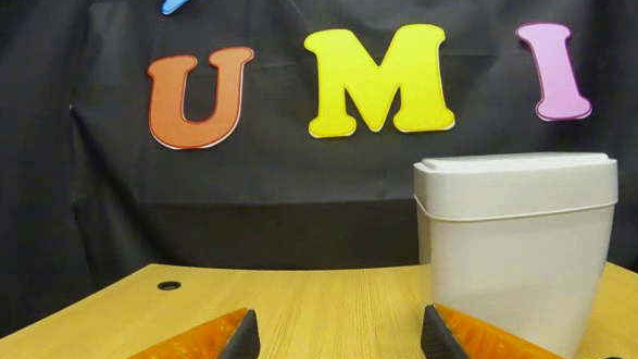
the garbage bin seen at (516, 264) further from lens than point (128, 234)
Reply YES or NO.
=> NO
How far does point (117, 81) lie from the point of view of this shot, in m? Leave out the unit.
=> 0.797
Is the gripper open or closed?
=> The gripper is open, with a wide gap between its fingers.
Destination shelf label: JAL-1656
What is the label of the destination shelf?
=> JAL-1656
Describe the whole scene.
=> A pale bin-like container stands on the right side of a light wooden table. Behind it hangs a black cloth with large, colorful letters on it. Two orange and dark gripper fingers reach in from the bottom of the view.
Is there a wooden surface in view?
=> Yes, there is a light wooden tabletop.
